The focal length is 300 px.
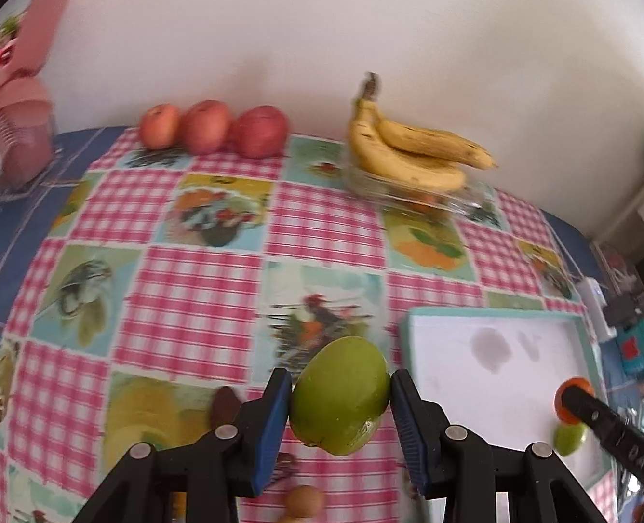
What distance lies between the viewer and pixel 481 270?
13.01 inches

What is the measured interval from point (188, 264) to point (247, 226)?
0.07 meters

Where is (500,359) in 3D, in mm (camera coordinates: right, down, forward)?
(192, 101, 263)

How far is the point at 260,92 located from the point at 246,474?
0.47 metres

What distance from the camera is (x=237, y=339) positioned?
0.770 ft

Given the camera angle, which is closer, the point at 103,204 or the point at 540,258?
the point at 103,204

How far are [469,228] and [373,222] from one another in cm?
15.7

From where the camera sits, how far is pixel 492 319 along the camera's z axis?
0.916ft

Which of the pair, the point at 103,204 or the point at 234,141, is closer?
the point at 103,204

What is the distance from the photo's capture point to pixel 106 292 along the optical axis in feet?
0.76

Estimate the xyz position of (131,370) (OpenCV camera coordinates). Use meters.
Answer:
(-0.161, 0.084, 0.197)

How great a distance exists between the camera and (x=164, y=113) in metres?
0.34

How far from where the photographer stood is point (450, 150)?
33.8cm

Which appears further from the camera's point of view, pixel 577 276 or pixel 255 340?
pixel 577 276

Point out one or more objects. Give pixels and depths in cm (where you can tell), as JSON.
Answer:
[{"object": "pink bouquet", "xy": [4, 99]}, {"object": "white tray", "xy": [500, 320], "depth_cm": 28.2}, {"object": "green mango", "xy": [340, 401], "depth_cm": 9.4}]

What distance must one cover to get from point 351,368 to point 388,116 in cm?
42.1

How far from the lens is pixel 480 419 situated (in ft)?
0.72

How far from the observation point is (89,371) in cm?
18.5
